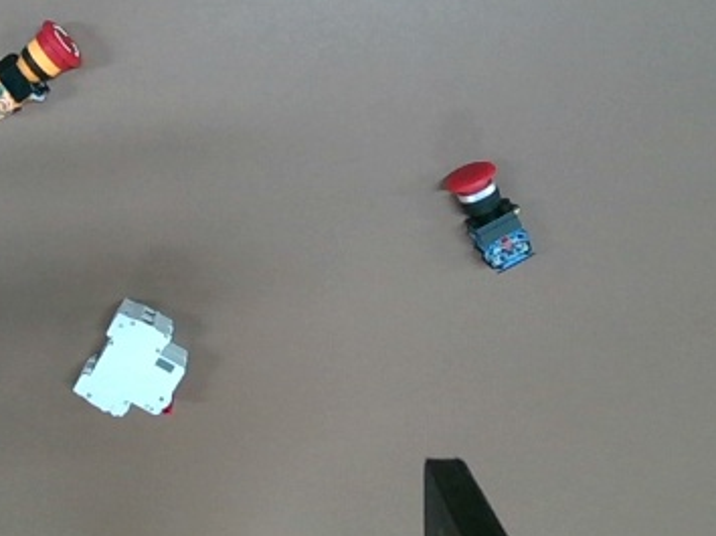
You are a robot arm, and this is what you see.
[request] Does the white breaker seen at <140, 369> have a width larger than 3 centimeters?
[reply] yes
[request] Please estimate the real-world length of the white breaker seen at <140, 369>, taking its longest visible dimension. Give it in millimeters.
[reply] roughly 84 millimeters
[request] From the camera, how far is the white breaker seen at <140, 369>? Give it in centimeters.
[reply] roughly 58.7 centimeters
